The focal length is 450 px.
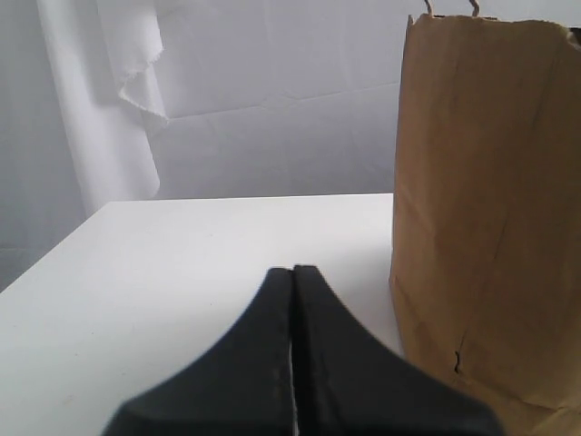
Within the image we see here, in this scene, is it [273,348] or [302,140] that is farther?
[302,140]

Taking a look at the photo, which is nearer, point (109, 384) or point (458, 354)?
point (458, 354)

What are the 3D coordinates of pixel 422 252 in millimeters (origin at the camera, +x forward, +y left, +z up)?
(306, -91, -38)

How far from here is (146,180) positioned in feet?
2.770

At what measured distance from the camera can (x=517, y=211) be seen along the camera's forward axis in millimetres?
199

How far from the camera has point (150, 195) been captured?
86.2cm

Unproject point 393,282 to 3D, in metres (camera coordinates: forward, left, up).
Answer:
(0.421, -0.098, -0.080)

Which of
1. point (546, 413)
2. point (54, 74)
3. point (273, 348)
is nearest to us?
point (273, 348)

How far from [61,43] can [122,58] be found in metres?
0.085

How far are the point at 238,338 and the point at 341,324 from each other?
20mm

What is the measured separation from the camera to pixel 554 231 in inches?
7.22

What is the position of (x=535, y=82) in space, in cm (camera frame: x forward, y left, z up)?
(17.3, -9.4, 4.4)

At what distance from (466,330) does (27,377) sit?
0.369 meters

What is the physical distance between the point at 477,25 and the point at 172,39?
60.8cm

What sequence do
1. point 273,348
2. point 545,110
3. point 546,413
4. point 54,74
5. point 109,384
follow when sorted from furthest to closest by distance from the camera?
point 54,74 > point 109,384 > point 546,413 > point 545,110 > point 273,348

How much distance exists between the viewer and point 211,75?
748 mm

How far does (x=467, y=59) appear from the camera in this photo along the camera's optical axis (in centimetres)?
20.8

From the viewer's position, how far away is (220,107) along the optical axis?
778 mm

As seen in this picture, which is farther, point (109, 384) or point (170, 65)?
point (170, 65)

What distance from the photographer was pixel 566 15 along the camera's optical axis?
686mm

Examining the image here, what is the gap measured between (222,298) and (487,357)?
28.8cm

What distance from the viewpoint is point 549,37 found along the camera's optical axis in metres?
0.162

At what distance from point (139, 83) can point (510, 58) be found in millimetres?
652
